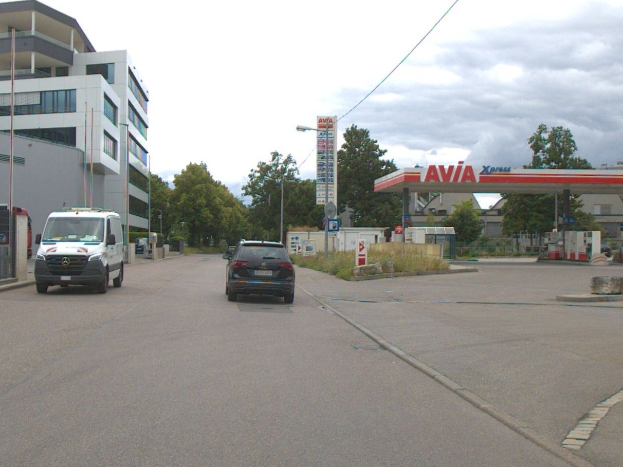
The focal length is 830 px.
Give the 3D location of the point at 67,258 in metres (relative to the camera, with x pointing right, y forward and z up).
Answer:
(-6.88, 22.95, -0.68)

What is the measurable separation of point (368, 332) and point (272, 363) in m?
4.87

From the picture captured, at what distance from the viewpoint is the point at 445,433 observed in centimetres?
723

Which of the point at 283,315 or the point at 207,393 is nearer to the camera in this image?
the point at 207,393

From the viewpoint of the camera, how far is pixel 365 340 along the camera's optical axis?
14355 millimetres

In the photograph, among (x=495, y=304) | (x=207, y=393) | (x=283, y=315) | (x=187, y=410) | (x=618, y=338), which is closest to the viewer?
(x=187, y=410)

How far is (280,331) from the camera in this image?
596 inches

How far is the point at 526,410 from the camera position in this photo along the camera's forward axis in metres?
8.33

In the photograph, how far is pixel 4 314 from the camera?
53.2 ft

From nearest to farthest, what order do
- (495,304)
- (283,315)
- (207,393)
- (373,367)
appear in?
(207,393)
(373,367)
(283,315)
(495,304)

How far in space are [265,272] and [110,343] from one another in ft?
31.0

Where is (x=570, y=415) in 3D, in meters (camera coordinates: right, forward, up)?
(2.48, 8.13, -1.66)

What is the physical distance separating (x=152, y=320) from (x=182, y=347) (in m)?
3.78

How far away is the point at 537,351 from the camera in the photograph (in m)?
12.7

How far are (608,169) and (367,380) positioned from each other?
148ft

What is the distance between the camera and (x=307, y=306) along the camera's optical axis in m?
21.0

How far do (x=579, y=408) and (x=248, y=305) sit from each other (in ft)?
42.5

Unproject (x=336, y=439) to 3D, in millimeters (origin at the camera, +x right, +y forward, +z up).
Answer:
(204, 6767, -1600)

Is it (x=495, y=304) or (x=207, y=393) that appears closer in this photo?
(x=207, y=393)

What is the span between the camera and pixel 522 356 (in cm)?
1208

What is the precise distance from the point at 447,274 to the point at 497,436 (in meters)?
29.4

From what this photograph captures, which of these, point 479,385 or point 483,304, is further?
point 483,304

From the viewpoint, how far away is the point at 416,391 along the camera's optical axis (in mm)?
9281
